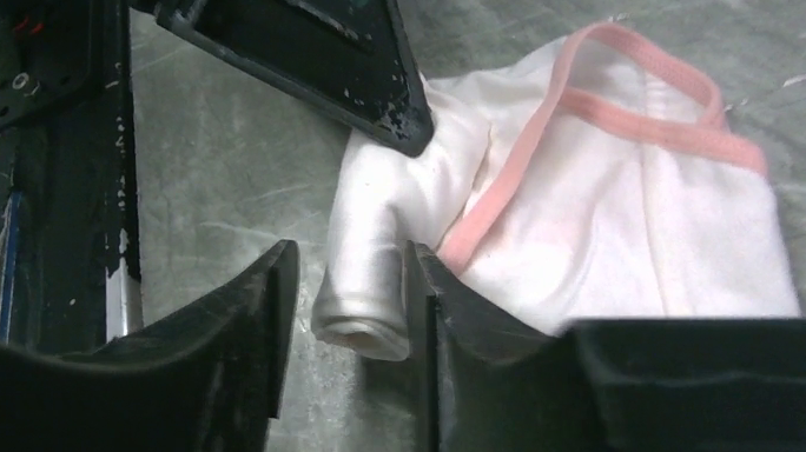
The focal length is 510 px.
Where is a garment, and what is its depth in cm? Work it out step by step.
Pixel: (583, 193)
Opposite edges: (332, 210), (765, 161)
Size in pixels = sqrt((765 - 332)**2 + (210 - 161)**2) = 436 px
Actual size ~ 12.5 cm
Distance = focal length * actual size / size in pixels = 510 * 12.5 / 436 = 14.6 cm
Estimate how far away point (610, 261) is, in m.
0.146
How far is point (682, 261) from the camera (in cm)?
13.9
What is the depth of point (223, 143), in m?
0.222
